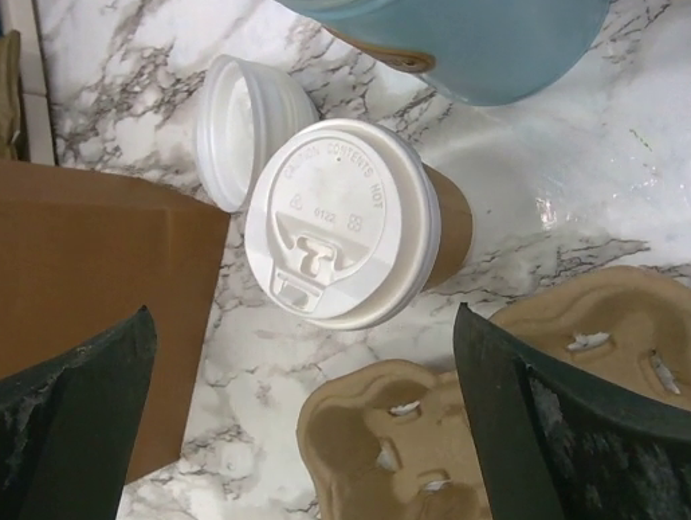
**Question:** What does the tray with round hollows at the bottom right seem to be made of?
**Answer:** Molded paper pulp

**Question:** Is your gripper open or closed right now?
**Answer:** Your gripper is open.

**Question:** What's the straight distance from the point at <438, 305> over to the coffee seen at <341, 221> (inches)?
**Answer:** My estimate is 4.2 inches.

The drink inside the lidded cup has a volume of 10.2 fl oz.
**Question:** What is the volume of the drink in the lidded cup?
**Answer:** 10.2 fl oz

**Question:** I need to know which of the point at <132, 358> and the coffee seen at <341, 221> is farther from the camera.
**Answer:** My answer is the coffee seen at <341, 221>.

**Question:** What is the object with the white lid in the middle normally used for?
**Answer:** Holding a hot drink

